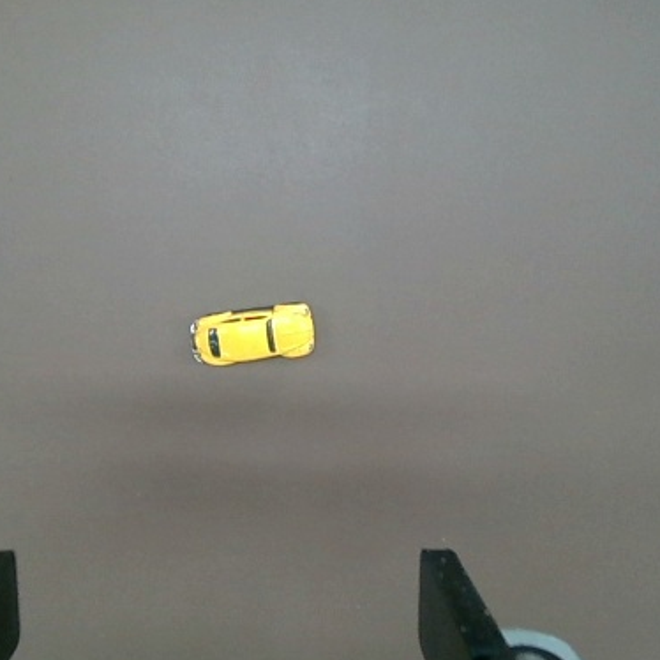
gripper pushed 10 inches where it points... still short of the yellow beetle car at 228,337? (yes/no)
yes
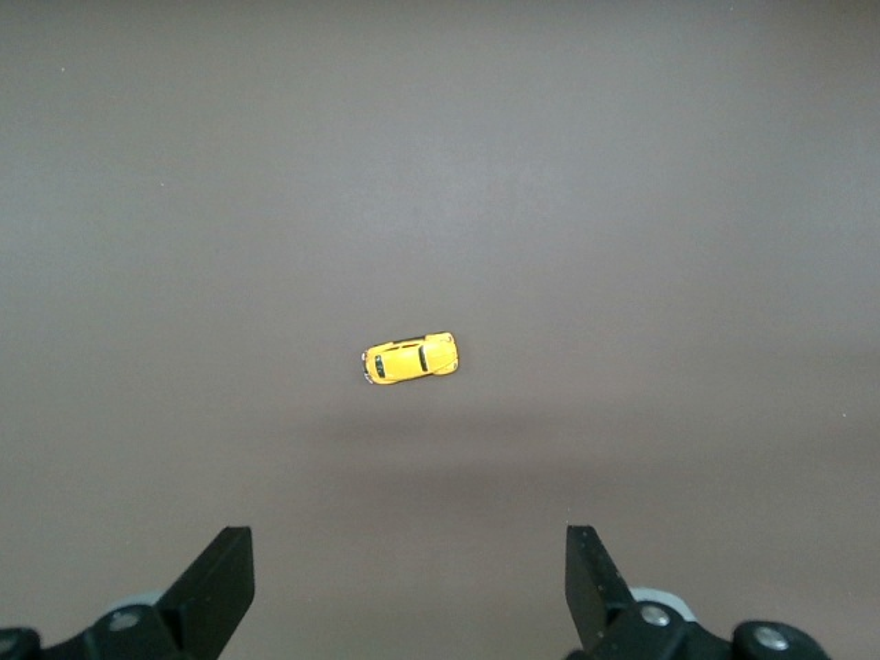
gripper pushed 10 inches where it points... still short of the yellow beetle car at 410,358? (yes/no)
yes
